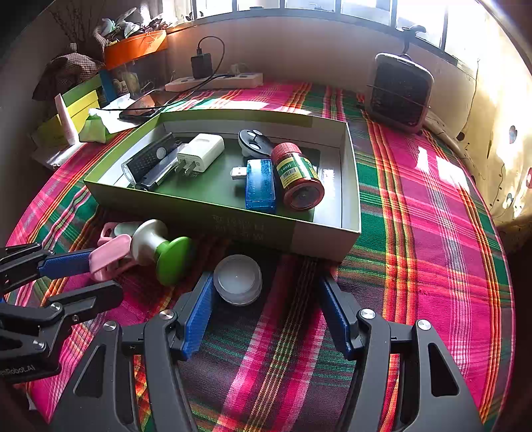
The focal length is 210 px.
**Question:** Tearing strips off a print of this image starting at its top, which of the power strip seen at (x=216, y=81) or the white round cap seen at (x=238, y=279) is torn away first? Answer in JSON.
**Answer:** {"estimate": "the power strip"}

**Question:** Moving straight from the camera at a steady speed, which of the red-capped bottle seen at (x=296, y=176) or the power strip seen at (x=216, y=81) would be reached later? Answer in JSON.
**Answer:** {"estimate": "the power strip"}

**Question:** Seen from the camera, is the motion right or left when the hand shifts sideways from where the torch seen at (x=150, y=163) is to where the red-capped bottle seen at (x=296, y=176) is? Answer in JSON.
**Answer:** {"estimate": "right"}

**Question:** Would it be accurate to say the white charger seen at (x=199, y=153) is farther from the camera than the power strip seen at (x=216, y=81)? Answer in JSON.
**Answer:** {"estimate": "no"}

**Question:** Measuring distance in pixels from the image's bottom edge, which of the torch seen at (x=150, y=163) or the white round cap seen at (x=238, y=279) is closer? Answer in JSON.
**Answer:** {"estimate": "the white round cap"}

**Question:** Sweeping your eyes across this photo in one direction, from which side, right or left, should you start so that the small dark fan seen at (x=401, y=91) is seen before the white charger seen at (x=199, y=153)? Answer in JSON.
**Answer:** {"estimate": "right"}

